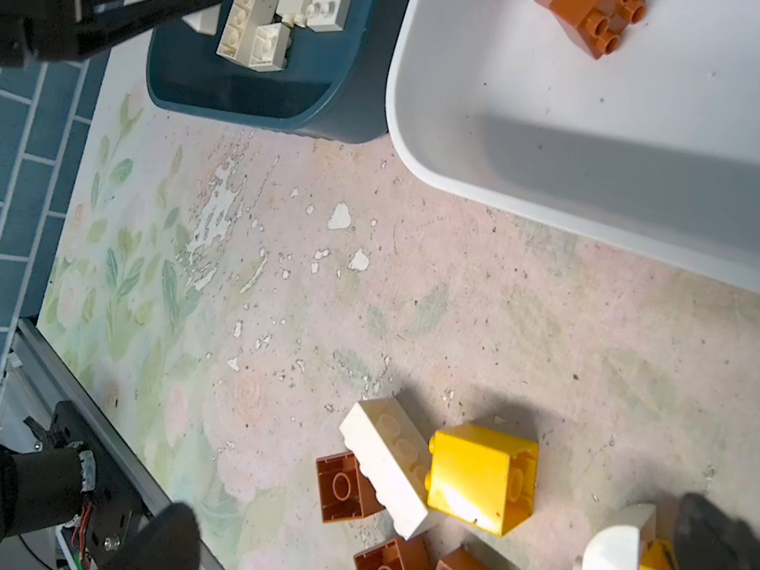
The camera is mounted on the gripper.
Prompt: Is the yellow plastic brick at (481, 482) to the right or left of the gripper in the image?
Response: right

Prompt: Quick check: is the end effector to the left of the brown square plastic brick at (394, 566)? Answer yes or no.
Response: no

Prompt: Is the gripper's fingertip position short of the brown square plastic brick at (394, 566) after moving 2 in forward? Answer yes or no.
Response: yes

